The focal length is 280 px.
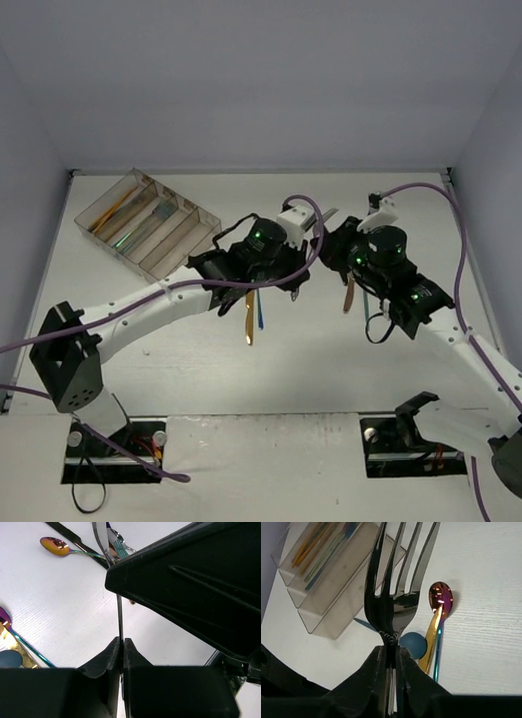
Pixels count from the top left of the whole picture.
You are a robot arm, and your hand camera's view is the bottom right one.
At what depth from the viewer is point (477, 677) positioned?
365 millimetres

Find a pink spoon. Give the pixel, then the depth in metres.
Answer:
[440, 599], 0.403 metres

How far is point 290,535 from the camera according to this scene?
2.564ft

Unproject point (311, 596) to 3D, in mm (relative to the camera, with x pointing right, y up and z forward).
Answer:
(-181, 54, 636)

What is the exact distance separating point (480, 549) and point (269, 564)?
2.009 feet

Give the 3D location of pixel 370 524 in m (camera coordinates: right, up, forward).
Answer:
(-0.043, 0.197, 0.575)

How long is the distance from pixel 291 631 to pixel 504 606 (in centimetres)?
47.8

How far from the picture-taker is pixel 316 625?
0.551 m

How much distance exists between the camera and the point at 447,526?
17.98 inches

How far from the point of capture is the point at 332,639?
556 mm

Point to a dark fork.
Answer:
[400, 584]

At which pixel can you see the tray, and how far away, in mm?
(329,543), 650 mm

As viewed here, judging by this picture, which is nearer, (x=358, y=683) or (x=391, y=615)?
(x=358, y=683)

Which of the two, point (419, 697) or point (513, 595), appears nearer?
point (419, 697)

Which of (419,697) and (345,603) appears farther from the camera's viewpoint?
(345,603)

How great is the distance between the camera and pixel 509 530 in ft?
1.278

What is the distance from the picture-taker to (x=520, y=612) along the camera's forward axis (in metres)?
0.352

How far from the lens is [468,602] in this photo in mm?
399

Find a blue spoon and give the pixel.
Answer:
(413, 643)

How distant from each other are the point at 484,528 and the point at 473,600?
0.114 metres

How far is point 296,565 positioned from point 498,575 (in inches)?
20.19
